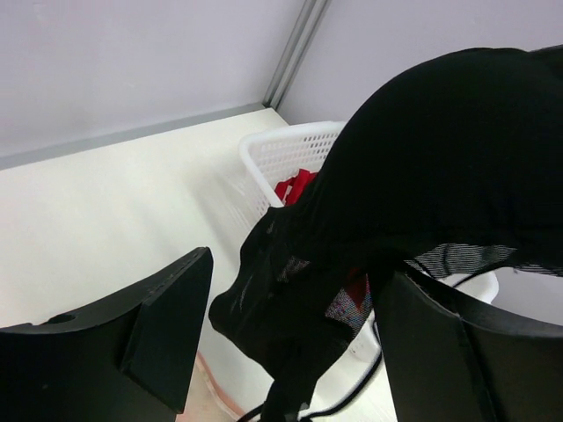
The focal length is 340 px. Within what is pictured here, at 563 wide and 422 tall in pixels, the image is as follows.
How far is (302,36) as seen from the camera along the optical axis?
633 mm

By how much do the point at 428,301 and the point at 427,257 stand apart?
4.2 centimetres

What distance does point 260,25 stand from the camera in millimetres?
566

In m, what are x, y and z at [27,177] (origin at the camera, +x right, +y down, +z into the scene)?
(-0.312, -0.042, 0.411)

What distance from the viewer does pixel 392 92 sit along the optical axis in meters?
0.131

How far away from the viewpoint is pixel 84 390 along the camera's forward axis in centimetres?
6.2

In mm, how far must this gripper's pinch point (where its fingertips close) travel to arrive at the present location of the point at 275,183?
403

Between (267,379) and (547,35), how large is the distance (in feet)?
1.771

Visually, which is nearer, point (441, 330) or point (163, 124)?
point (441, 330)

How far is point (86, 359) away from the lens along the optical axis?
0.060 metres

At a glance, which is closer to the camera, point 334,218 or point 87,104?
point 334,218

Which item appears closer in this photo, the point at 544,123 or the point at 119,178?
the point at 544,123

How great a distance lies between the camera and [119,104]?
0.493 meters

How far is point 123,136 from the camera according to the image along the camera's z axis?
1.711ft

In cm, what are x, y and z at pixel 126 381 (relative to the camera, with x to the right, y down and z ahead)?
(-3.5, 3.7, 7.5)

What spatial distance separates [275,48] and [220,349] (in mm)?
529

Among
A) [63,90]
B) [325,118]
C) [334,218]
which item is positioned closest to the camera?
[334,218]

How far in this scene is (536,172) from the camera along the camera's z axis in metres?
0.105

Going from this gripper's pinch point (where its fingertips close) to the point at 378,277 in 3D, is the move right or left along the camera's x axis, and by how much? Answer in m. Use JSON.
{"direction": "right", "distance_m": 0.034}

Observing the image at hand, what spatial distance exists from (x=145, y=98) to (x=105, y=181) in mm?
151

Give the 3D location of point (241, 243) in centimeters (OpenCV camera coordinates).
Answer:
(-6.2, 4.4, 47.7)

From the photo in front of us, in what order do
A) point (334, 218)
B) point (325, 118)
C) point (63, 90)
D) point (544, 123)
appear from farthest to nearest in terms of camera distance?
1. point (325, 118)
2. point (63, 90)
3. point (334, 218)
4. point (544, 123)

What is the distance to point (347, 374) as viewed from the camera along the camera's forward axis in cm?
42.1

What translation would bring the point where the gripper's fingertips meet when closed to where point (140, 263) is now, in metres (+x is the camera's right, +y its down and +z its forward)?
(-0.172, 0.042, 0.254)

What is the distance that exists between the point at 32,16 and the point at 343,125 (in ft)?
1.392

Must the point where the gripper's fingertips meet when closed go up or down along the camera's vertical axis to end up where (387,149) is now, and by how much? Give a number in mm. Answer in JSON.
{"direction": "up", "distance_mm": 42}

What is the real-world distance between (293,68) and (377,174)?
2.022ft
